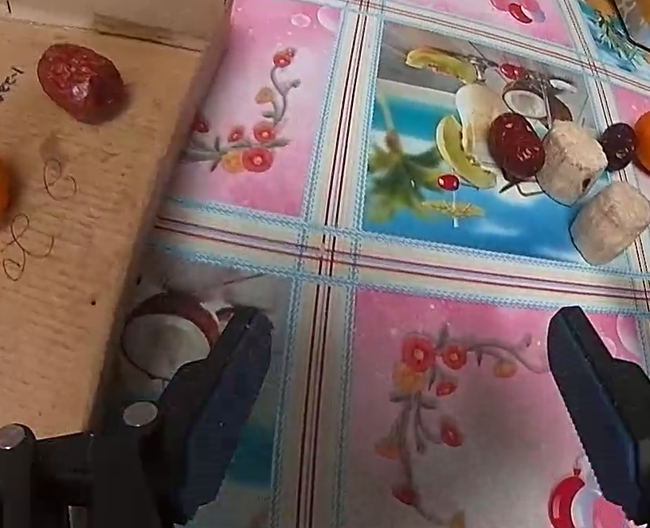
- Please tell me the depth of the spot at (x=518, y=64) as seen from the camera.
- I'd say 23.6 cm.
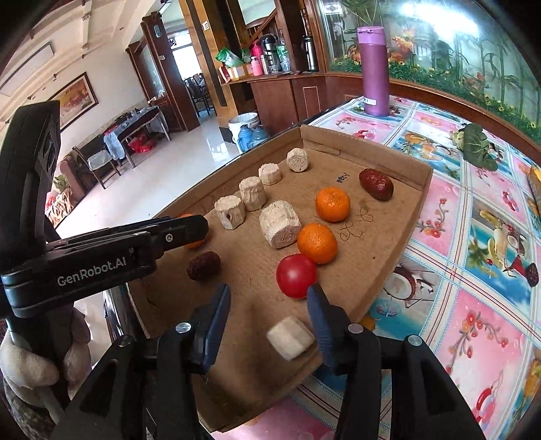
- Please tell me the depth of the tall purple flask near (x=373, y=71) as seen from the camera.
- I'd say 29.0 cm.
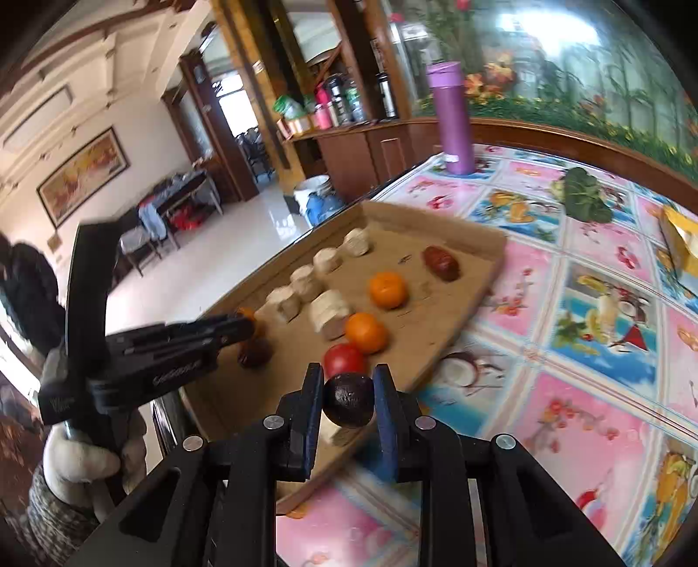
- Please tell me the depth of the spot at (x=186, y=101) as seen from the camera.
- I'd say 287.6 cm.
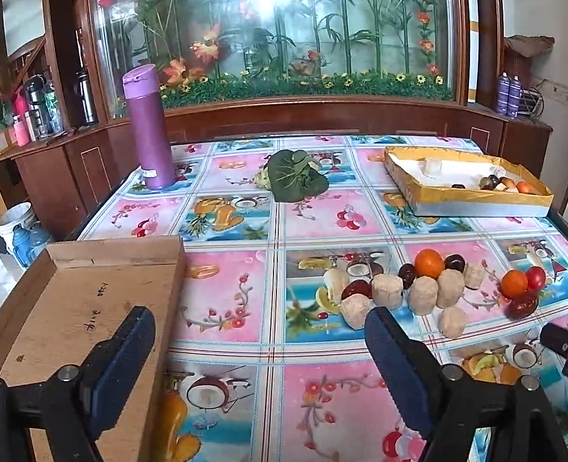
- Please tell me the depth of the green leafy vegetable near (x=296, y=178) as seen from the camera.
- I'd say 45.1 cm.
